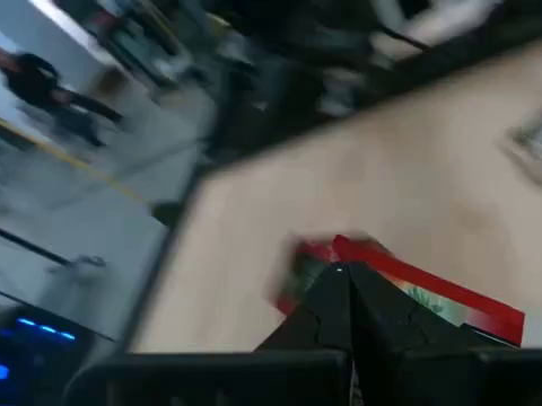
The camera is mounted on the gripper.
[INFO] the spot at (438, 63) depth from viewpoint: 0.43 metres.
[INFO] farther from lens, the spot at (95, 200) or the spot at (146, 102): The spot at (146, 102).
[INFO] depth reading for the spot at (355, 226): 0.40 metres.
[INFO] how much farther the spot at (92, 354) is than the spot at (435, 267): 2.00 metres.
